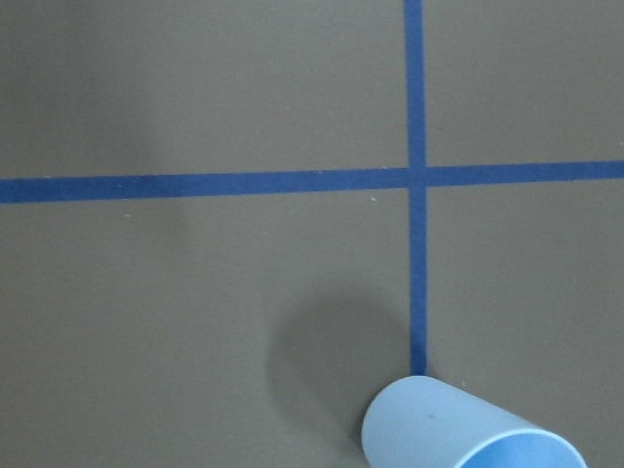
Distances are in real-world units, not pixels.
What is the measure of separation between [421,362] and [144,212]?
161 mm

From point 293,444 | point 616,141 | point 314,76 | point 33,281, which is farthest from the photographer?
point 616,141

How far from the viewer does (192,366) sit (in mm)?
252

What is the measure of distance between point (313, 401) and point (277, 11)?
0.610ft

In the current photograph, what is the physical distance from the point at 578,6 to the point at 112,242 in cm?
26.5

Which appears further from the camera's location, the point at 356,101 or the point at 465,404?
the point at 356,101

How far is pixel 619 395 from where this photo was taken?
1.110 ft

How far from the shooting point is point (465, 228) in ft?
0.95

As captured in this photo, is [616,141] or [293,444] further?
[616,141]

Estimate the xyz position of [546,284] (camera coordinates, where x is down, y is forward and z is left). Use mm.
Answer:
(28, 310, -130)

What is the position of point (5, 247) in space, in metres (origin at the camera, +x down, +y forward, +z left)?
(0.006, 0.221, 0.126)

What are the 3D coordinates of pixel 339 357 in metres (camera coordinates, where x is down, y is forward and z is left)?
(0.062, 0.276, -0.014)

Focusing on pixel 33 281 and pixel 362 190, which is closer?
pixel 33 281

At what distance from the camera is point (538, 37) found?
287mm

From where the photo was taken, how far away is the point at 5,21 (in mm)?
210

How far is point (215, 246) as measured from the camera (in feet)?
0.81

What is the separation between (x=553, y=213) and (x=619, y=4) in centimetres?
11.9

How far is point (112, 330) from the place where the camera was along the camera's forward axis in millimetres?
239

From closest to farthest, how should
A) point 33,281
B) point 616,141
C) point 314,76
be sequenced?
point 33,281 → point 314,76 → point 616,141

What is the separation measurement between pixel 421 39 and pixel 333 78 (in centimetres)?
4.9

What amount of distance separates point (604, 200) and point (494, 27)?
11.7 centimetres

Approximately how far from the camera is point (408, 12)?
10.35 inches

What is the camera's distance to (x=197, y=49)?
234mm
